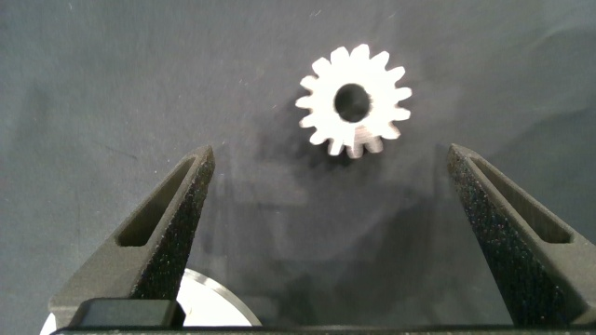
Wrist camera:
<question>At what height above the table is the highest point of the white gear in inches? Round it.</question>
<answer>1 in</answer>
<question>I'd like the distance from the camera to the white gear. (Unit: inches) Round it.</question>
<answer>4 in</answer>
